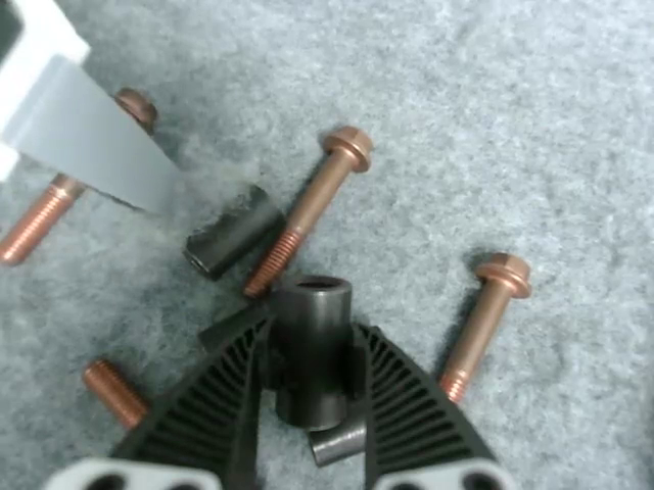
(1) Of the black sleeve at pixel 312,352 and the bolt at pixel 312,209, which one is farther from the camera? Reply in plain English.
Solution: Out of the bolt at pixel 312,209 and the black sleeve at pixel 312,352, the one further from the camera is the bolt.
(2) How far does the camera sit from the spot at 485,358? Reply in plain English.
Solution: The estimated depth of the spot at 485,358 from the camera is 6.2 inches.
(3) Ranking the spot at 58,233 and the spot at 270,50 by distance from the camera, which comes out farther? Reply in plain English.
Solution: In terms of distance to the camera, between the spot at 58,233 and the spot at 270,50 the larger belongs to the spot at 270,50.
